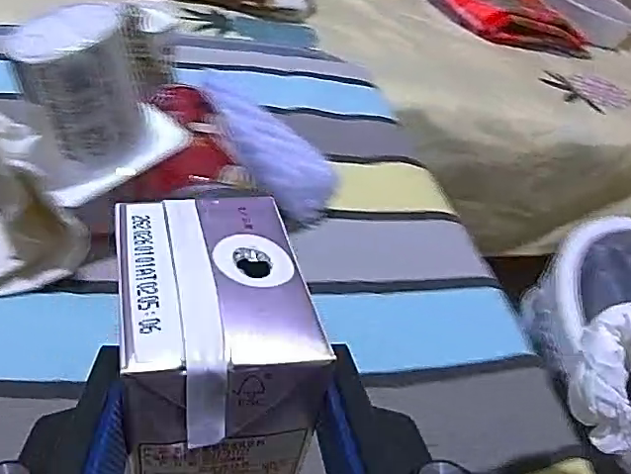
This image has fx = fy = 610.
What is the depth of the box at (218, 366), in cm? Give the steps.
True size: about 3.7 cm
Edge pixels: (121, 373), (333, 358)
Apparent size = sqrt((333 - 121)^2 + (373 - 358)^2) = 213 px
Depth = focal length * true size / apparent size = 610 * 3.7 / 213 = 10.6 cm
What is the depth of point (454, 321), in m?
0.265
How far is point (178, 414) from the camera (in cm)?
10.4
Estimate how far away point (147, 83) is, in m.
0.295
